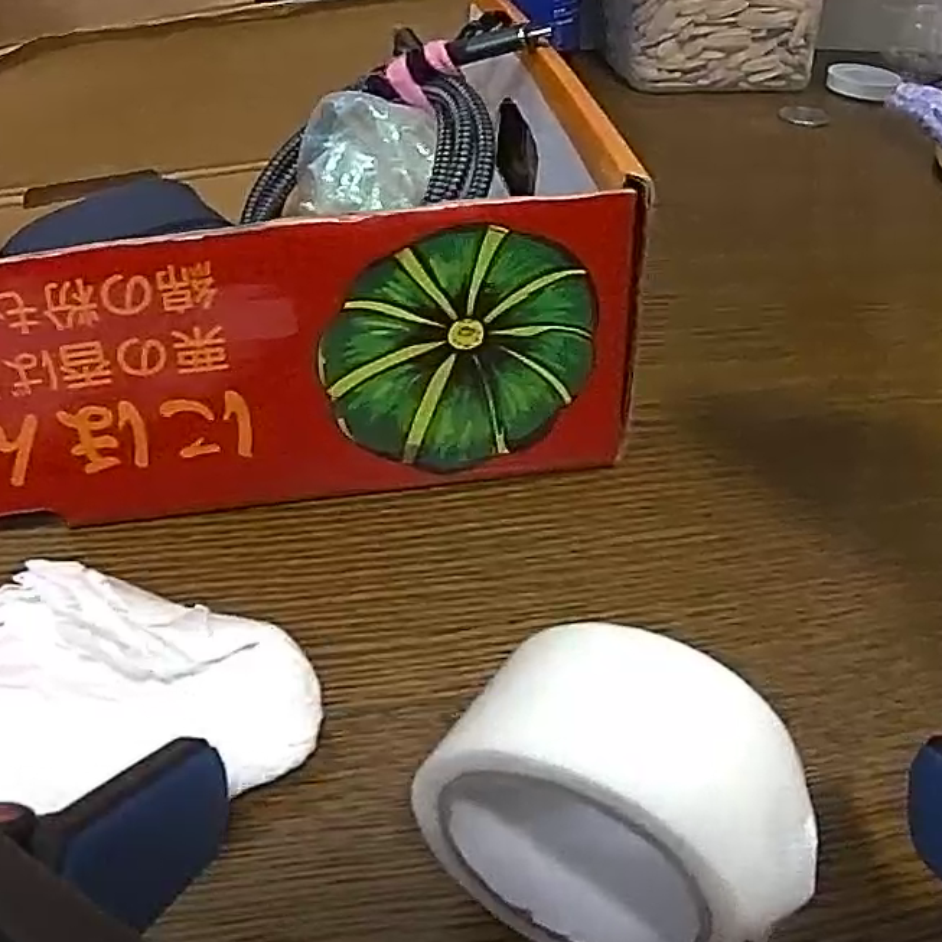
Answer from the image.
<question>If this photo were rotated 90 degrees clockwise, would the white tape roll end up nearer the bottom or top?
A) bottom B) top</question>
<answer>A</answer>
<question>Should the camera swing right or left to bring the white tape roll toward the centre of the view?
A) left B) right</question>
<answer>B</answer>
